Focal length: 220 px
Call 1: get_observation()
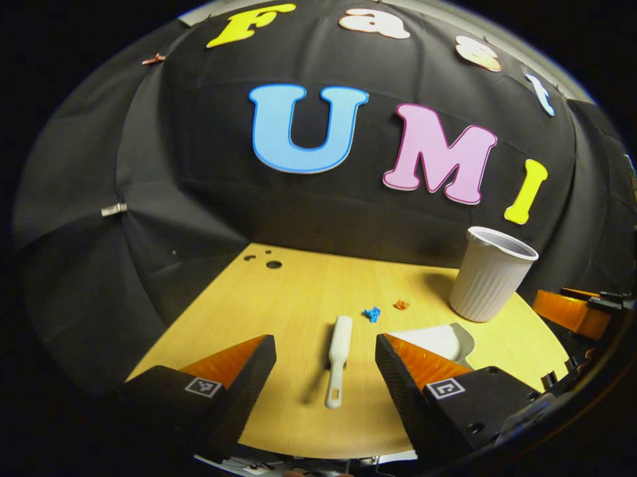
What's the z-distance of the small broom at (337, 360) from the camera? 30.2 cm
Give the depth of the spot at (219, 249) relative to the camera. 76.4 cm
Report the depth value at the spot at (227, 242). 75.0 cm
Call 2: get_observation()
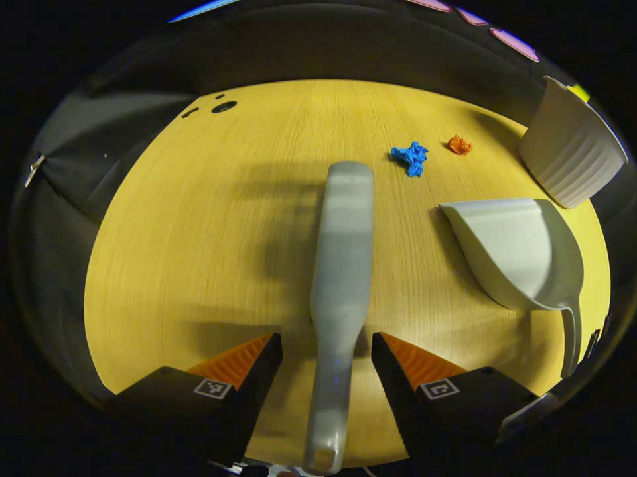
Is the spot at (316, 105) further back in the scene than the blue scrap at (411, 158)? Yes
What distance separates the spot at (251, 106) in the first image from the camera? 48.3 cm
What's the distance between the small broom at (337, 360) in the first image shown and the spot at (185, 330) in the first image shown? 32.7 cm
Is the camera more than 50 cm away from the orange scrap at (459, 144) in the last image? No
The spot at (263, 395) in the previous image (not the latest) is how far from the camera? 24.8 cm
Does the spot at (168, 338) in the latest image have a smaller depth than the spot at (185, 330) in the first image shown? Yes
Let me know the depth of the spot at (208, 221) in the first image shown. 69.5 cm
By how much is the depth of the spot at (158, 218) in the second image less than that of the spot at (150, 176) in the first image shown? 30.9 cm
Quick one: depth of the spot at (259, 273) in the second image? 17.1 cm
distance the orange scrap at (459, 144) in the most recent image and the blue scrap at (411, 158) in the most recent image 11.1 cm
